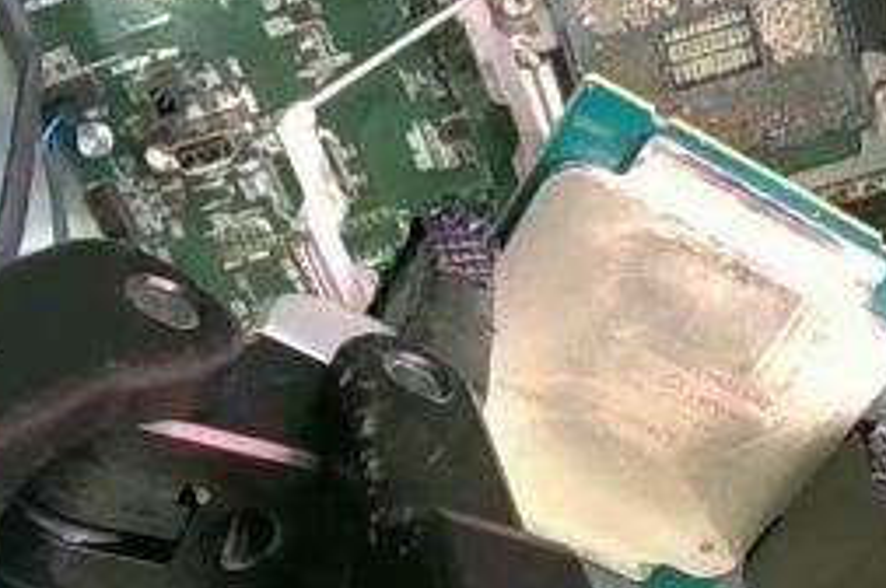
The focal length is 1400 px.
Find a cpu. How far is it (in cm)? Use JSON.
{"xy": [705, 376], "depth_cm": 14.6}
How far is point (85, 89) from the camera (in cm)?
30.0
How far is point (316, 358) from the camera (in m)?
0.118
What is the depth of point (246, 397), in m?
0.109
